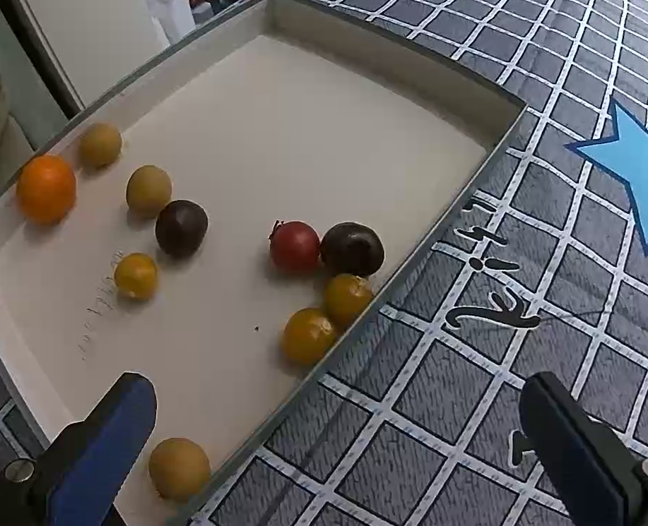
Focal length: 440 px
Determine the distance from point 147,512 to the checked tablecloth located at 418,513. In cm, please.
Answer: Close to 11.9 centimeters.
Quick check: how far is point 562,96 from the yellow-green fruit located at 179,467 in cm?
Answer: Somewhere around 32.5 centimeters.
what is distance of the yellow-green fruit located at 179,467 to the camera
In cm, please.
Answer: Maybe 15.3 centimeters.
The checked tablecloth located at 418,513 or point 603,436, which one's closer?
Answer: Point 603,436 sits closer.
